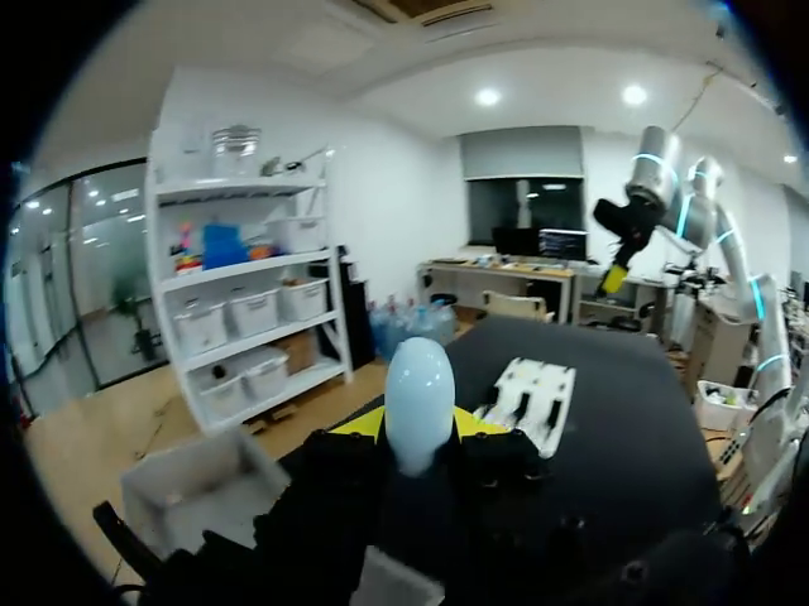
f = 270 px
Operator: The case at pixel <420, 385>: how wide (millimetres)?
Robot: Best guess: 25 millimetres.
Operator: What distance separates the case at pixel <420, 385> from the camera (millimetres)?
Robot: About 87 millimetres.
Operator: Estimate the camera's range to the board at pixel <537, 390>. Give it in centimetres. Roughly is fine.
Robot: Around 48 centimetres.
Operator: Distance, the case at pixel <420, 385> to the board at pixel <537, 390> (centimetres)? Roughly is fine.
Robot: 49 centimetres or so.
